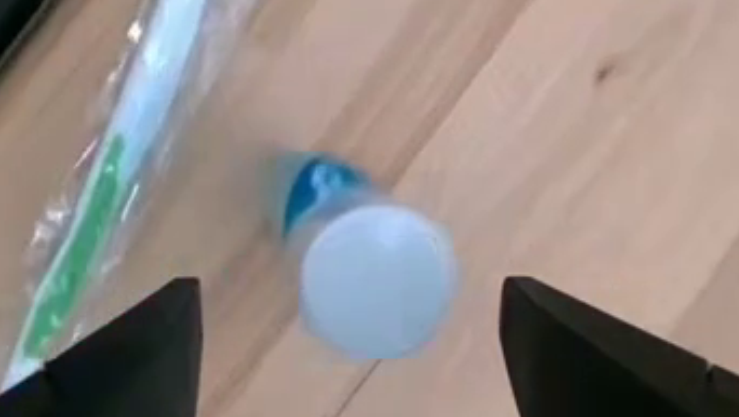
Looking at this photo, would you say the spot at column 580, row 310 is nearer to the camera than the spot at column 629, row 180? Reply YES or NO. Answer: YES.
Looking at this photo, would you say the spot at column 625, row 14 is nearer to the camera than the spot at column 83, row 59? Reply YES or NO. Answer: NO.
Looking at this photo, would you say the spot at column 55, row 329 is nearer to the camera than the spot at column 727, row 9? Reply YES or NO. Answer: YES.
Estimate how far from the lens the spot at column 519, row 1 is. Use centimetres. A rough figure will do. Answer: The camera is 19 centimetres from the spot at column 519, row 1.
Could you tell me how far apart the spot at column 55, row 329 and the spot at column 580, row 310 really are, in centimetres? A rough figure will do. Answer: 13 centimetres
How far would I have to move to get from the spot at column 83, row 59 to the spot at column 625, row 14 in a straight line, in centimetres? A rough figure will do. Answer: Roughly 14 centimetres.
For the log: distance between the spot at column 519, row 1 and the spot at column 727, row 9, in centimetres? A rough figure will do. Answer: ~6 centimetres
